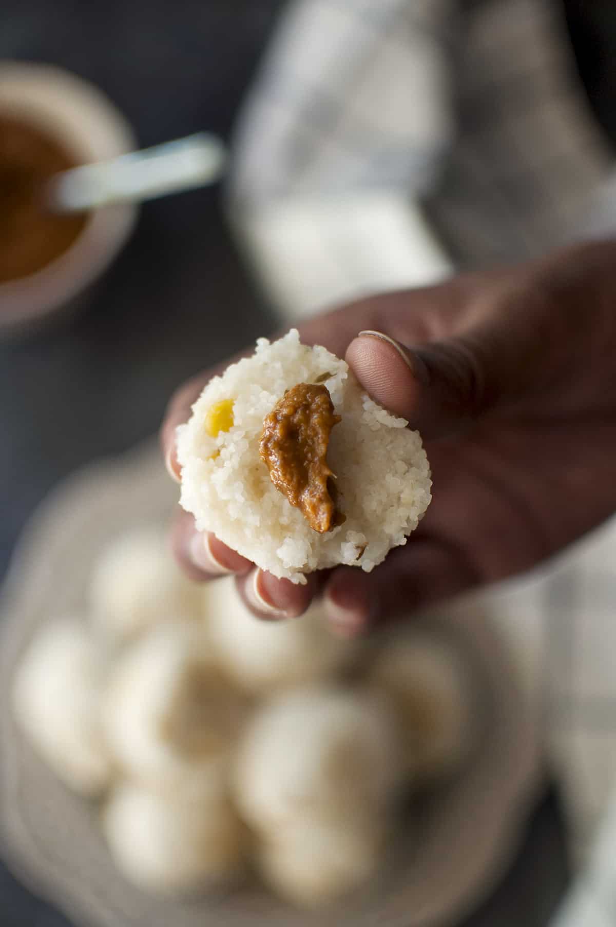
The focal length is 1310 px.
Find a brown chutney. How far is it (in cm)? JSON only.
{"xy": [303, 453], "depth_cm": 26.8}
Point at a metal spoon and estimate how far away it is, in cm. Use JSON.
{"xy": [139, 174], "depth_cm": 52.6}
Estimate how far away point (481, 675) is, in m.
0.489
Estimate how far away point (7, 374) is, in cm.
55.5
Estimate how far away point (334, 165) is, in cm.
50.2
